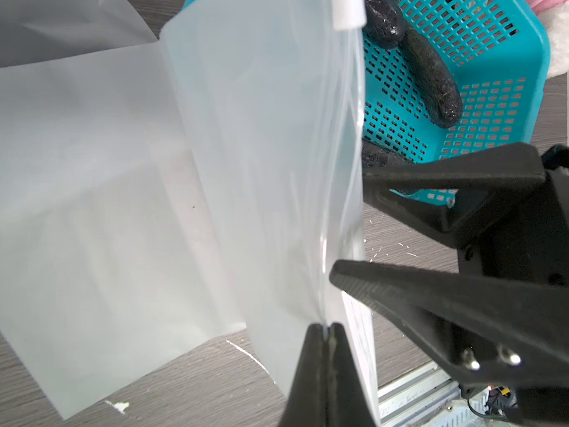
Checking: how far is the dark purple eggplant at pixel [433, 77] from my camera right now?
~34.0 centimeters.
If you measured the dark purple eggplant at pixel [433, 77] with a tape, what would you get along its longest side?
~12.5 centimeters.
